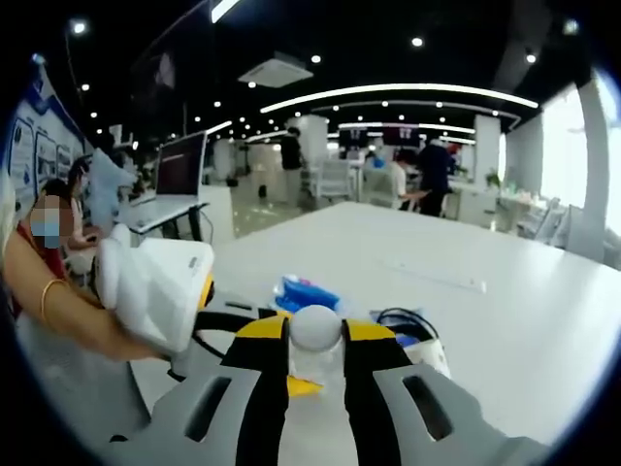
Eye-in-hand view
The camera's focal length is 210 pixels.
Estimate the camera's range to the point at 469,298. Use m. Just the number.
0.335
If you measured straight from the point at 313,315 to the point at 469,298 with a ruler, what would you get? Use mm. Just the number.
416
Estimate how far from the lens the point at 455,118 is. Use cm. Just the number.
409.0
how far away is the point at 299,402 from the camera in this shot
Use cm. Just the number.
18.1
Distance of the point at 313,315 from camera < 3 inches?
nope
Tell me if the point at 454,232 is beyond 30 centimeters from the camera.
yep
